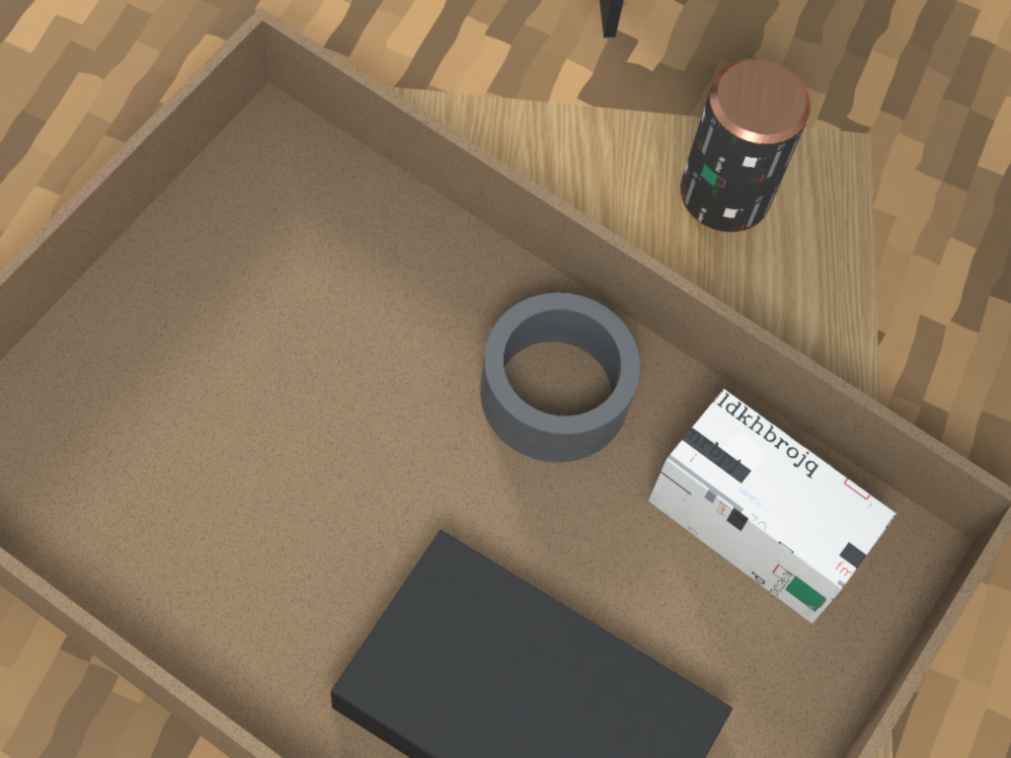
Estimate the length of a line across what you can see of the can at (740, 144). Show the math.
Actual span ≈ 6.5 cm
Edges: (698, 127), (788, 163)
Span in the image = √((788 - 698)² + (163 - 127)²) = 97 px
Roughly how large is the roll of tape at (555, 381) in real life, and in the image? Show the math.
Actual span ≈ 11.0 cm
Edges: (530, 457), (584, 297)
Span in the image = √((584 - 530)² + (457 - 297)²) = 169 px
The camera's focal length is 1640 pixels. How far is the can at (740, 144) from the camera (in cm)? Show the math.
Depth = focal length × actual span / span in the image = 1640 × 6.5 / 97 = 109.9 cm
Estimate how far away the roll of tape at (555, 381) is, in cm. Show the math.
Depth = focal length × actual span / span in the image = 1640 × 11.0 / 169 = 106.7 cm
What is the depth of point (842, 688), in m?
1.020
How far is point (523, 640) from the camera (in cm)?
97.4
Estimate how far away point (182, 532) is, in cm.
103.1
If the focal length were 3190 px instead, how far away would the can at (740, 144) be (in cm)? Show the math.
Depth = focal length × actual span / span in the image = 3190 × 6.5 / 97 = 213.8 cm
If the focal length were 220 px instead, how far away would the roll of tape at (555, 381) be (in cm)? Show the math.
Depth = focal length × actual span / span in the image = 220 × 11.0 / 169 = 14.3 cm
